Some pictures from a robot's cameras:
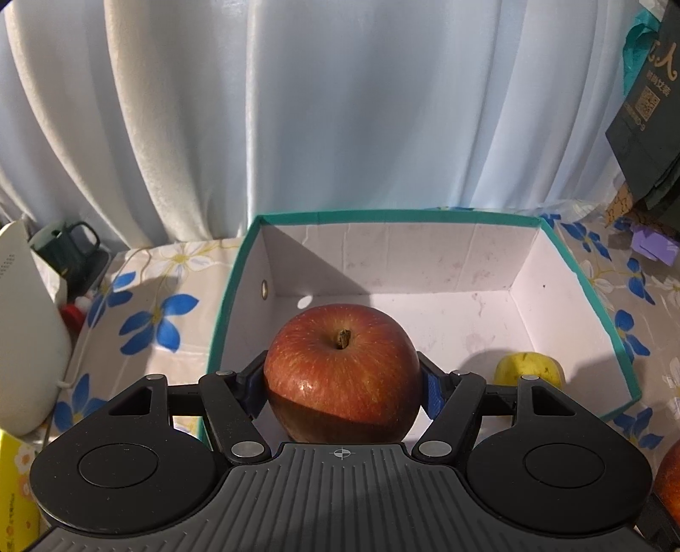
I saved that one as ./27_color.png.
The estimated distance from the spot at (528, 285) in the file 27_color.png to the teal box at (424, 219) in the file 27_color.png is 14.7 centimeters.
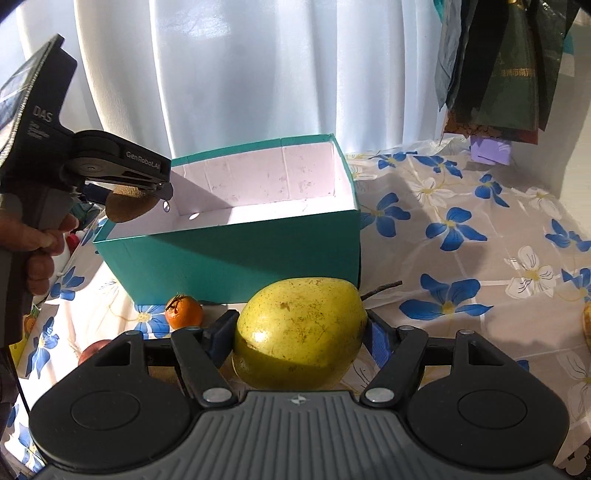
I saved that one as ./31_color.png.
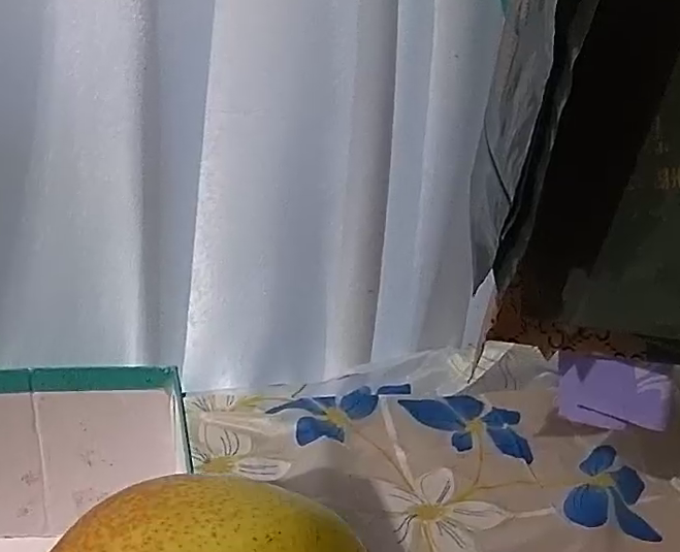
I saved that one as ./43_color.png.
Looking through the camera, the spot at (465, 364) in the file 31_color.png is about 6.4 centimeters away.
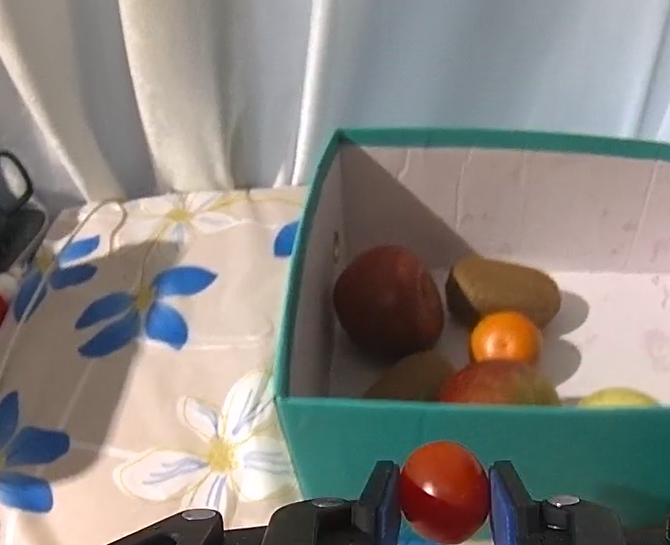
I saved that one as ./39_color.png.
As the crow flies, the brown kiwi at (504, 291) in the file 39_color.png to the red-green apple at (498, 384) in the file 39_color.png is 10.9 centimeters.
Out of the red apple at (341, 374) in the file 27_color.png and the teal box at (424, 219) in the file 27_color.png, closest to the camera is the red apple.
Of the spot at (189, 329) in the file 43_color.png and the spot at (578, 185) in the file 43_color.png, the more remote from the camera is the spot at (189, 329) in the file 43_color.png.
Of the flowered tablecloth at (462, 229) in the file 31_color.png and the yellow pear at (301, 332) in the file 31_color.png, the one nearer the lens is the yellow pear.
